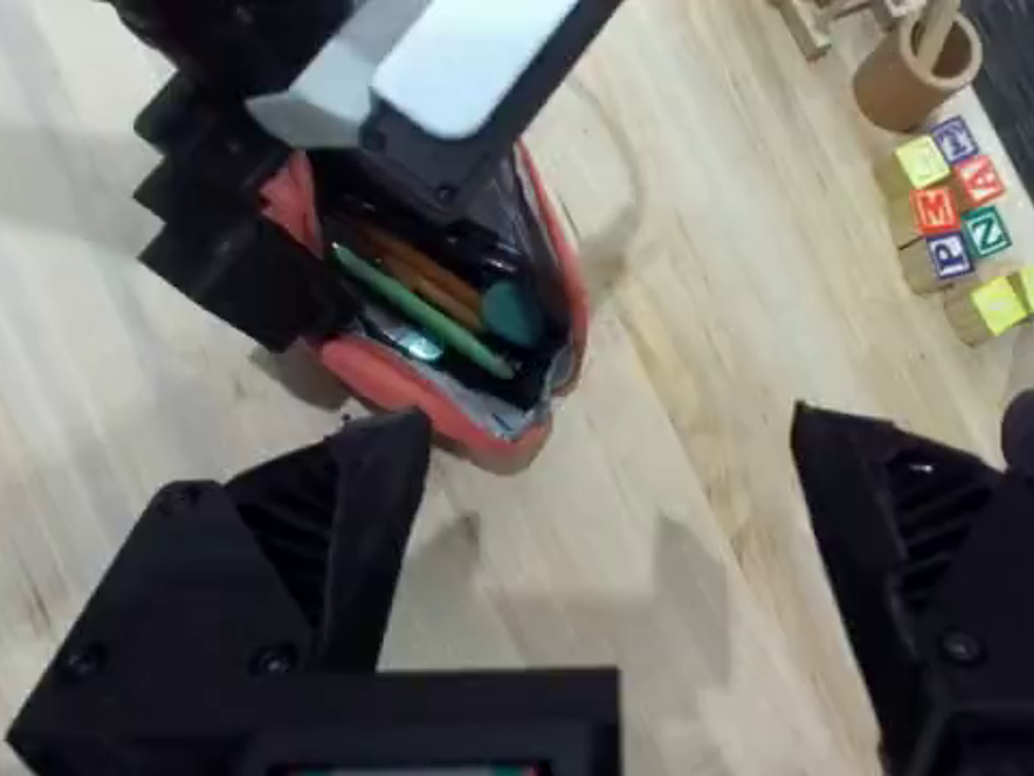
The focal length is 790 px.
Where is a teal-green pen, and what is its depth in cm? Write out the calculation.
Position in the image: (414, 309)
Edge pixels: (334, 252), (512, 376)
Size in pixels = sqrt((512 - 334)**2 + (376 - 252)**2) = 217 px
Real size ~ 11.2 cm
Distance = focal length * real size / size in pixels = 790 * 11.2 / 217 = 40.8 cm
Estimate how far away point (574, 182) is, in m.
0.49
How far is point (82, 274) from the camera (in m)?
0.42
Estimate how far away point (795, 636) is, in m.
0.47
